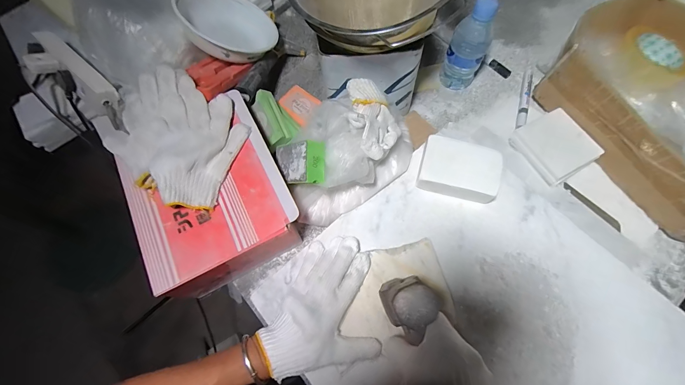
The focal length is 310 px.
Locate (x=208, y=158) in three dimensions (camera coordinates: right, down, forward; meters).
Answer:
(-0.187, -0.047, 0.425)

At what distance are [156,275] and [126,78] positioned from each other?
34.9 cm

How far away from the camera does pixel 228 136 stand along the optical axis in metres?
0.441

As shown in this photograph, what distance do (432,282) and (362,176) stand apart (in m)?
0.168

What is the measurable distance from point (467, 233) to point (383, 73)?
0.270m

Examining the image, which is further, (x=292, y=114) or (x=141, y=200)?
(x=292, y=114)

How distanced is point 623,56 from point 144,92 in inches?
28.99

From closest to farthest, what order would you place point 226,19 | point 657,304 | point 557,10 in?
point 657,304 < point 226,19 < point 557,10

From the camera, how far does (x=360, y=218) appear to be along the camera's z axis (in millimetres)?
458

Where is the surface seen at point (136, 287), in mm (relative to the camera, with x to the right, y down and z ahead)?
(-839, 389, 1245)

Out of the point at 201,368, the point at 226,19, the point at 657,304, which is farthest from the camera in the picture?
the point at 226,19

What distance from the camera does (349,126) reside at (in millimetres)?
419

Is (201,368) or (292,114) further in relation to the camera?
(292,114)

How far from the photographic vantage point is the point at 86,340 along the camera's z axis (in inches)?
45.97

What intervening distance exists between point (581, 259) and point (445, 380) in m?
0.295

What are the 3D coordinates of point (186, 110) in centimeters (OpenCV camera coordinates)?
(-22.4, -11.8, 43.8)

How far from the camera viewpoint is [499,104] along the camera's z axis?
556 mm

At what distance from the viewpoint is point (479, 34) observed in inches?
19.00

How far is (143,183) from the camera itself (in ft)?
1.349

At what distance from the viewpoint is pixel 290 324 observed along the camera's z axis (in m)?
0.368

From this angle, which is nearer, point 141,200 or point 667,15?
point 141,200

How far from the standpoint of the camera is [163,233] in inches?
16.30
